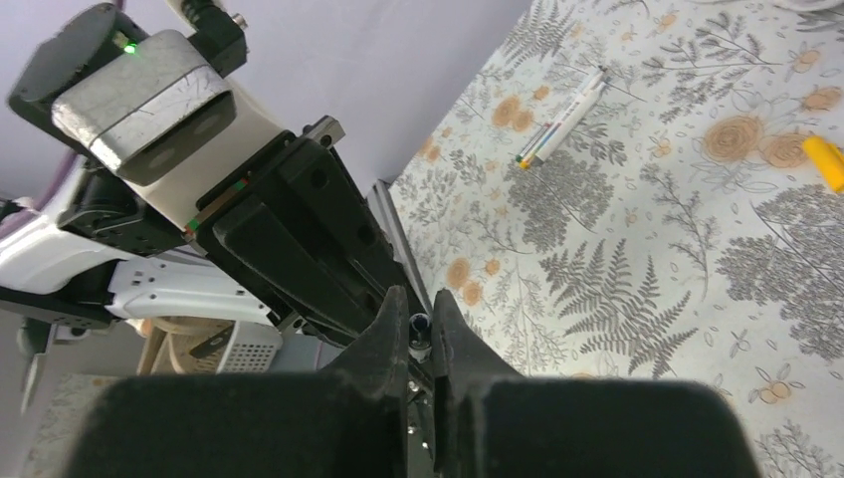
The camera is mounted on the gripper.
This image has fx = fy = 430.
**Question:** The yellow cap seen at (824, 154), left or right of the fingertips, and how much? [m] Answer in a sentence.
**Answer:** The side offset from the fingertips to the yellow cap seen at (824, 154) works out to 0.259 metres right.

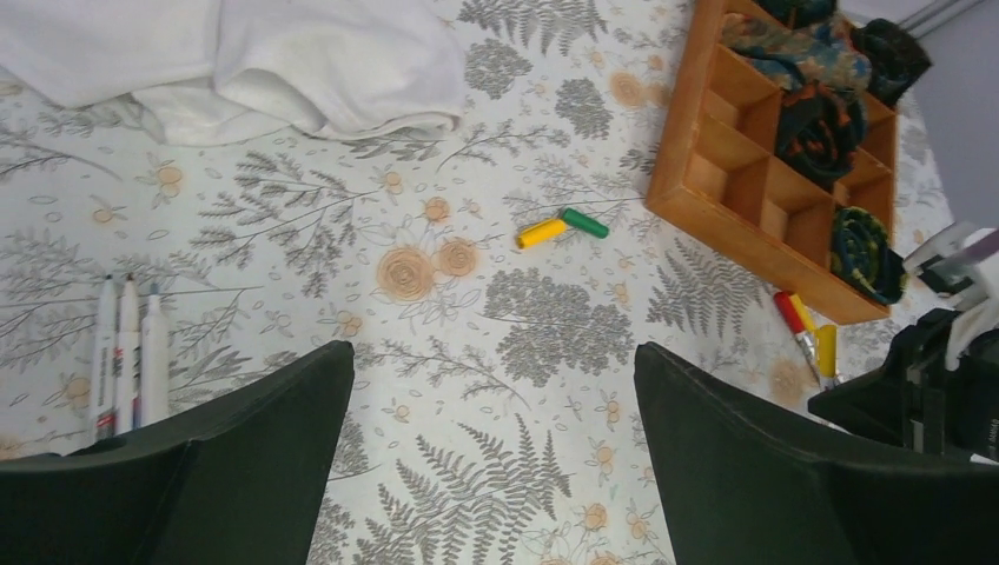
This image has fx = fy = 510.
**Question:** The yellow pen cap seen at (553, 226), left or right of the fingertips, and how much? [m] Answer in a sentence.
**Answer:** The side offset from the fingertips to the yellow pen cap seen at (553, 226) works out to 0.042 metres right.

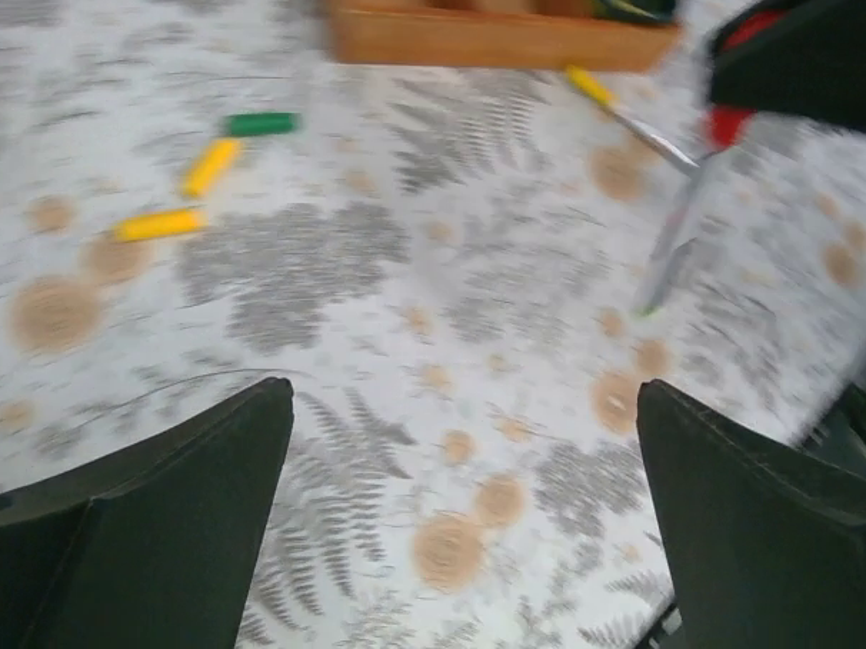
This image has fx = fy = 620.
**Question:** The wooden tray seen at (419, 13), left or right of the fingertips, and how much? [m] Answer in a sentence.
**Answer:** The side offset from the fingertips to the wooden tray works out to 0.033 metres left.

